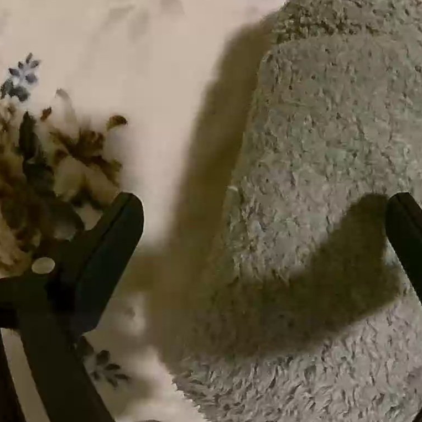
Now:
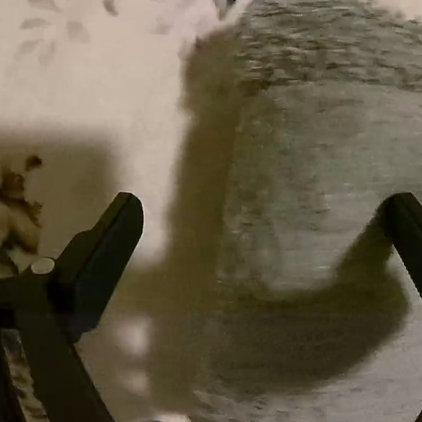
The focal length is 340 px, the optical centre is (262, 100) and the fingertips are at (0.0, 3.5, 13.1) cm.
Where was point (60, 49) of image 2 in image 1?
[153, 19]
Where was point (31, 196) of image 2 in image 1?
[110, 154]
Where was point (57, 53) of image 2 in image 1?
[150, 23]
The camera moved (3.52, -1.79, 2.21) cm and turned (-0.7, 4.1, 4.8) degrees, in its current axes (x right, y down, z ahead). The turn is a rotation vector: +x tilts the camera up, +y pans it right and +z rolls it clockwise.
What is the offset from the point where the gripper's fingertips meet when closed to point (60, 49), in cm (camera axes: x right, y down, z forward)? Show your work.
In image 1: (153, 19)
Lens distortion: too large to triangulate
Depth: about 18.5 cm
Right of the camera: about -12.7 cm
Down from the camera: about -3.2 cm
From the fingertips = (right, down, depth) - fingertips = (-12.7, -3.2, 18.5) - (0.0, 3.5, 13.1) = (-12.7, -6.7, 5.4) cm
Between the fingers? no
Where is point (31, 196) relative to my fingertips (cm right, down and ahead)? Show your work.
In image 1: (110, 154)
Lens distortion: too large to triangulate
Depth: about 16.3 cm
Right of the camera: about -13.9 cm
Down from the camera: about 5.7 cm
From the fingertips = (right, down, depth) - fingertips = (-13.9, 5.7, 16.3) - (0.0, 3.5, 13.1) = (-13.9, 2.2, 3.2) cm
Between the fingers? no
